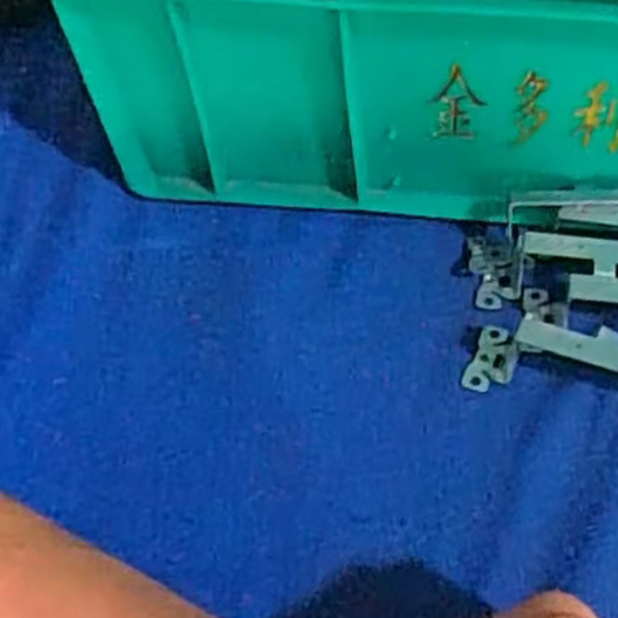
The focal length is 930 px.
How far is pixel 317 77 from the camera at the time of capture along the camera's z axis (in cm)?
38.9

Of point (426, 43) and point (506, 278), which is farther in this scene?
point (506, 278)

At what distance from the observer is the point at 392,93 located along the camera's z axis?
38.9 cm

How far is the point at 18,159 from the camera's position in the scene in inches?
19.12

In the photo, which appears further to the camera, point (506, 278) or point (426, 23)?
point (506, 278)

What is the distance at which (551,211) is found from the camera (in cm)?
40.5

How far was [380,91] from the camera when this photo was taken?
0.389 metres

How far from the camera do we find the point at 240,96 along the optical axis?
40.6 centimetres

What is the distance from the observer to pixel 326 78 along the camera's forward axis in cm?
39.0

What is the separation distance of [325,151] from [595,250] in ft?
0.433

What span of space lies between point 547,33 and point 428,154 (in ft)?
0.293

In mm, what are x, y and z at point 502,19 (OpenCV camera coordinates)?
(73, -110, 341)

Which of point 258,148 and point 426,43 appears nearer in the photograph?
point 426,43

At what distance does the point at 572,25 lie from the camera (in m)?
0.336

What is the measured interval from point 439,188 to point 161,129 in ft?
0.422

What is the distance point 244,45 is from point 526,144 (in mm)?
127

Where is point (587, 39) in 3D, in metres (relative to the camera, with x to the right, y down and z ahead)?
(0.107, -0.104, 0.342)

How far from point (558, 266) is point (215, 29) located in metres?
0.173

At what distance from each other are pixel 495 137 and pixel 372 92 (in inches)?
2.27

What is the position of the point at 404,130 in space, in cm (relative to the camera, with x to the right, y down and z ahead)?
(4.3, -7.9, 40.8)

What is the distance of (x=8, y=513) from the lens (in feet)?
1.049
